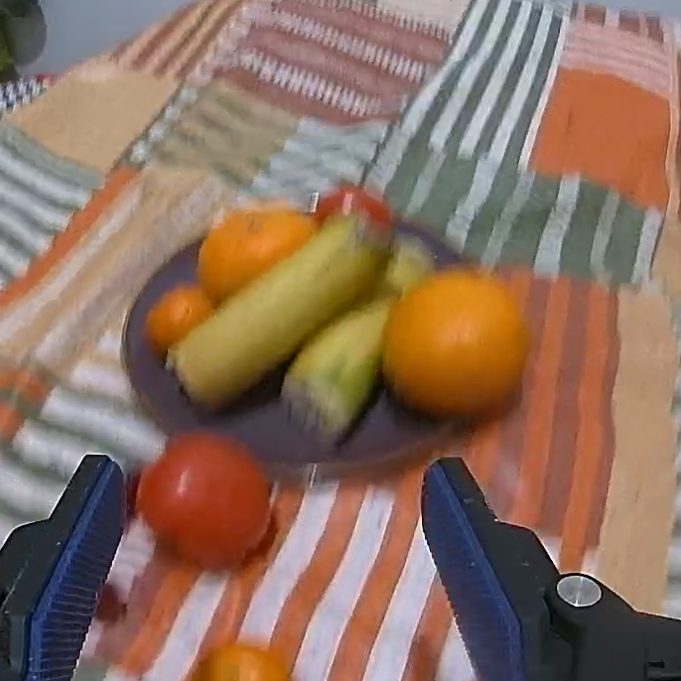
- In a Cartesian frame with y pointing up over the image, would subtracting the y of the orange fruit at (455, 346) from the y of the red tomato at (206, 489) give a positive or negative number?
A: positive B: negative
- B
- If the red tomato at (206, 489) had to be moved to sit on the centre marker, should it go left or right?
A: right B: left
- A
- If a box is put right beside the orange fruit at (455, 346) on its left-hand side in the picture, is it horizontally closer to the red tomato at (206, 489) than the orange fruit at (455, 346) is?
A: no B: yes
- B
